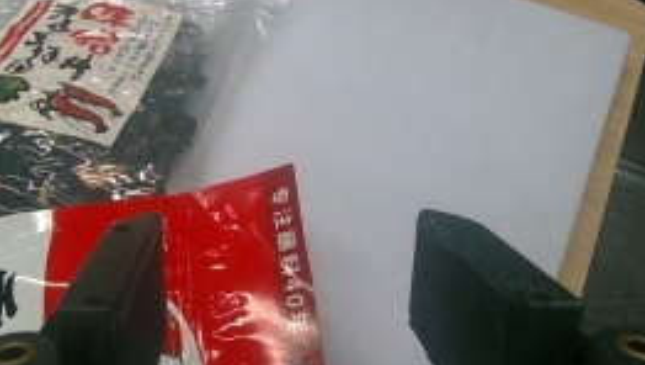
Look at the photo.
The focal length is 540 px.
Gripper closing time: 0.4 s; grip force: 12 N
depth from camera for the red packet seen at (215, 324)
Give it in inches. Return JSON.
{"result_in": 7.7}
How far are the spot at (500, 186) and the red packet seen at (215, 324) from each other (inches)? Return JSON.
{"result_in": 6.7}
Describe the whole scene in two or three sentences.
Two dark gripper fingers reach in from the bottom of the view, over a white board on a light wooden surface. A shiny red and white packet lies at the lower left, and a clear plastic bag of dark contents with a printed label is at the upper left. The rest of the white board is mostly empty.
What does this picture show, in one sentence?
It shows a gripper's two dark fingers above a white board, with a red and white packet and a clear bag of dark contents on the left.
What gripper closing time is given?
0.4 s
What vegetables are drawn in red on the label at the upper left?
Red chili peppers are drawn on it.
